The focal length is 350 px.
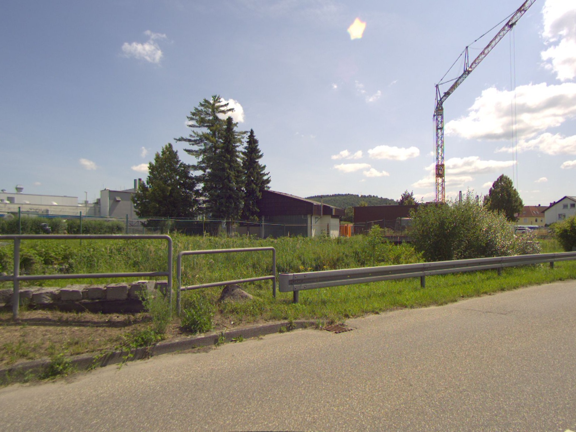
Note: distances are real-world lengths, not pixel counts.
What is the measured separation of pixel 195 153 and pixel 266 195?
47.3 ft

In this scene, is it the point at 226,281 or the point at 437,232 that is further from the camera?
the point at 226,281

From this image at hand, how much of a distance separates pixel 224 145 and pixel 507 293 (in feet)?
123

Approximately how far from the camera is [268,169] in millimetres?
45682

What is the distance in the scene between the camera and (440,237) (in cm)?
1188

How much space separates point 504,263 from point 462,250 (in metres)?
2.31

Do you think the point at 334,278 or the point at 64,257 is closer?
the point at 334,278

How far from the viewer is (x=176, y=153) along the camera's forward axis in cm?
4696

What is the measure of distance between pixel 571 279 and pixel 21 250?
18.9 m

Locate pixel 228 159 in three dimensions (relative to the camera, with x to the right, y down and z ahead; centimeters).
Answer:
(-717, -652, 4212)

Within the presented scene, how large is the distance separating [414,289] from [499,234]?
6732 mm

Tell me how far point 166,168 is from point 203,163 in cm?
482

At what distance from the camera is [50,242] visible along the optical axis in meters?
15.0

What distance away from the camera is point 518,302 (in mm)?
7515

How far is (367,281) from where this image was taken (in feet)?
30.2

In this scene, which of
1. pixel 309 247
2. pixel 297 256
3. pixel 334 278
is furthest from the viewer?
pixel 309 247

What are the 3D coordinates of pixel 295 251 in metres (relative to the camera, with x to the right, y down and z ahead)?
(0.40, 2.15, 22.15)

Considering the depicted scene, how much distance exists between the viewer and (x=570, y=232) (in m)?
19.5

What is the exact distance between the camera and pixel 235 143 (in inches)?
1652

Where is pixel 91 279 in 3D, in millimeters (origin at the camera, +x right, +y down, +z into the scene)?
(-7704, 2376, 13475)

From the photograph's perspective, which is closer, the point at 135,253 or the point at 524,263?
the point at 524,263

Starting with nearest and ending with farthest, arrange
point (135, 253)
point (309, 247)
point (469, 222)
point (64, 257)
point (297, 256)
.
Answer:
1. point (469, 222)
2. point (64, 257)
3. point (135, 253)
4. point (297, 256)
5. point (309, 247)

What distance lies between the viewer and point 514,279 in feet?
33.4
